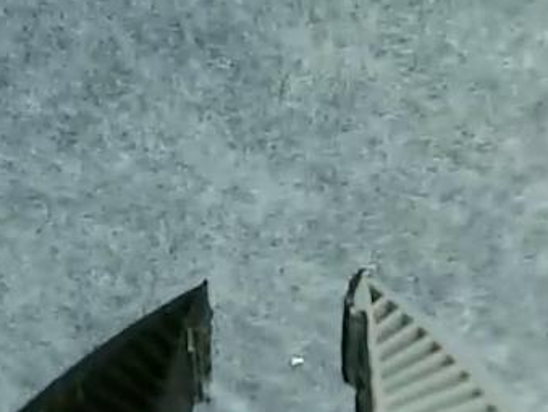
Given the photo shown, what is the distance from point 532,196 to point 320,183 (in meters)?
0.047

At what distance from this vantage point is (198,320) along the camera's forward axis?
124mm

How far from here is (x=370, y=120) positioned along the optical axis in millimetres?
162

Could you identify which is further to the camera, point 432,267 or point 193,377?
point 432,267

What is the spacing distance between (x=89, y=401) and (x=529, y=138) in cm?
11.0

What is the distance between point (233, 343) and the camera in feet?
0.578

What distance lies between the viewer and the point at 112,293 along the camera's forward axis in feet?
0.575

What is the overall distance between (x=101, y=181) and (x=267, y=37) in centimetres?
5.1

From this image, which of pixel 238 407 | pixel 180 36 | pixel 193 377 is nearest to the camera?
pixel 193 377

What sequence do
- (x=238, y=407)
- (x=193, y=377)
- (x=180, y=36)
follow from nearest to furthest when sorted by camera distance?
(x=193, y=377) < (x=180, y=36) < (x=238, y=407)

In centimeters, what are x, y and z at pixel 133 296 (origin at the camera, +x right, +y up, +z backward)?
(-3.4, -2.2, -17.5)

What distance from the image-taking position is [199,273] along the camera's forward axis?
0.173 metres

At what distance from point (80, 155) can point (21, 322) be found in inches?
1.77

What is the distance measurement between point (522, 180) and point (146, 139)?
3.33 inches

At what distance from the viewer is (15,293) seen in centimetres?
17.6

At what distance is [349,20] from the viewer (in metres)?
0.157

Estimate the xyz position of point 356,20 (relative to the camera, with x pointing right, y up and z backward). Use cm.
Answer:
(1.8, 4.0, -15.7)

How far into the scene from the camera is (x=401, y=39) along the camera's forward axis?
158 millimetres

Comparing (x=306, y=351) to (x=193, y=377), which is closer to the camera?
(x=193, y=377)

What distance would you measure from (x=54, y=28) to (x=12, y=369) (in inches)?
3.33

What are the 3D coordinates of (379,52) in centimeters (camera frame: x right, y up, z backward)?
(2.3, 3.3, -15.8)

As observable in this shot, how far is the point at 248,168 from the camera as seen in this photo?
16.6 centimetres
